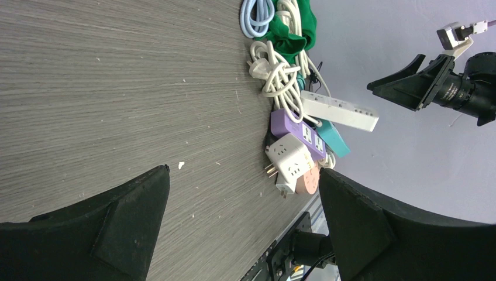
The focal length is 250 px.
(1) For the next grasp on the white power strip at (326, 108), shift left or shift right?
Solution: right
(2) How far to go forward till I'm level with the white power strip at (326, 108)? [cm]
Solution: about 27.6 cm
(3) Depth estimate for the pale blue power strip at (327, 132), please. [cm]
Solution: about 54.2 cm
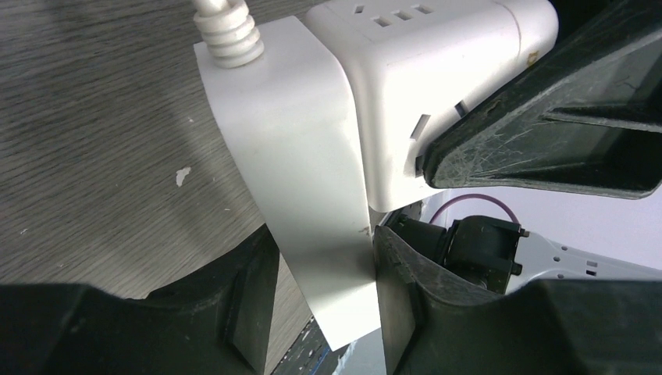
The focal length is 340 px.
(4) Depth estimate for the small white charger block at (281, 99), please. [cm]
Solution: about 7.4 cm
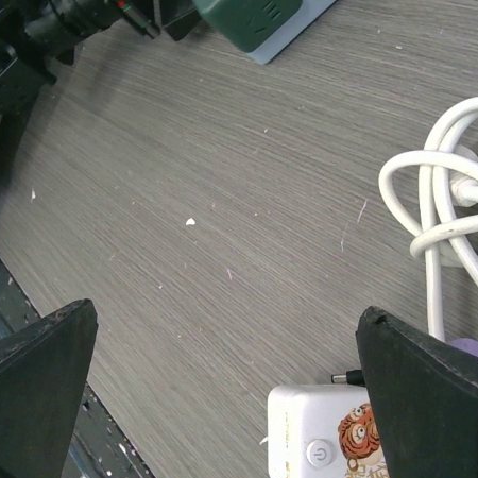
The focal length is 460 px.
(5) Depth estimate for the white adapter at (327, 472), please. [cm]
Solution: about 21.8 cm
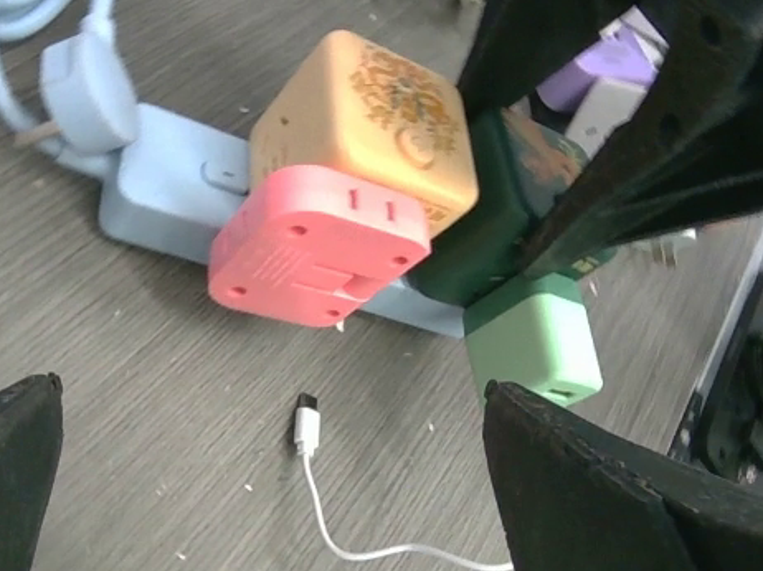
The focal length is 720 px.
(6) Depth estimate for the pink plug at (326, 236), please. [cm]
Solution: about 21.0 cm
